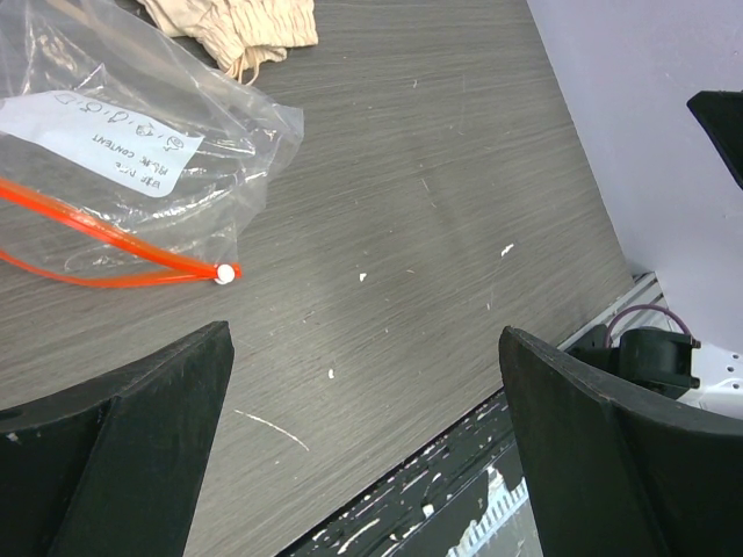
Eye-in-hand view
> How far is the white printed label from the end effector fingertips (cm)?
23.6 cm.
